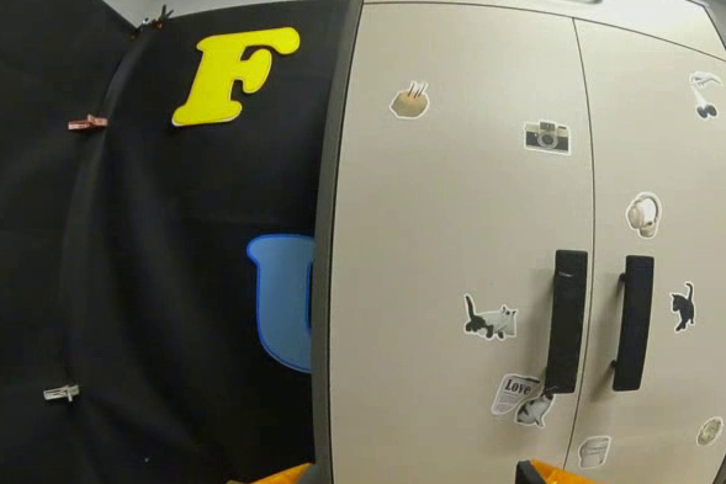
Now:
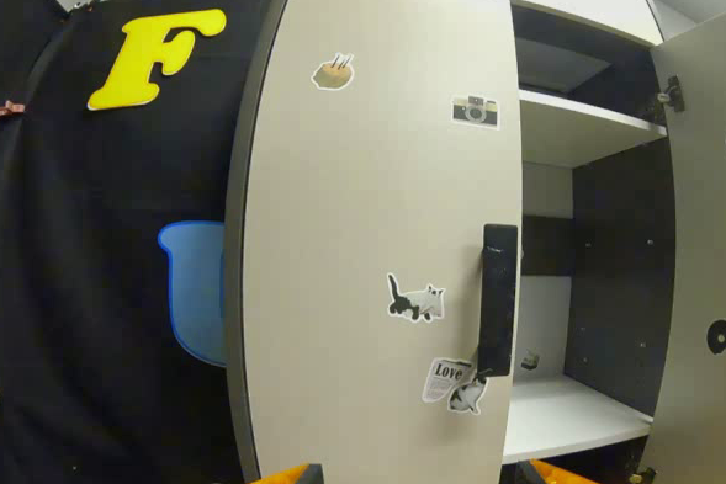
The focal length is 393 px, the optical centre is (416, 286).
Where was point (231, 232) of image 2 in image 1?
[320, 246]
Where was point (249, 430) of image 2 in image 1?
[327, 433]
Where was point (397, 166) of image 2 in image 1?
[474, 193]
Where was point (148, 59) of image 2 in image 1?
[228, 77]
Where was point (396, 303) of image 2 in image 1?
[472, 322]
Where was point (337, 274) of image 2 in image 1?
[417, 293]
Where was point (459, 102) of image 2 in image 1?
[531, 129]
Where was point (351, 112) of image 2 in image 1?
[428, 140]
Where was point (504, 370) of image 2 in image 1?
[570, 387]
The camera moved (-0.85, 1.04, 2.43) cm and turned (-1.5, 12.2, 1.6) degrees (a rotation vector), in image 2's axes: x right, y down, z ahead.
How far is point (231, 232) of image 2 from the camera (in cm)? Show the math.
In image 1: (320, 246)
Lens distortion: too large to triangulate
Estimated depth ≈ 30.2 cm
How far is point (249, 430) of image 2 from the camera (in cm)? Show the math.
In image 1: (327, 433)
Lens distortion: too large to triangulate
Estimated depth ≈ 31.7 cm
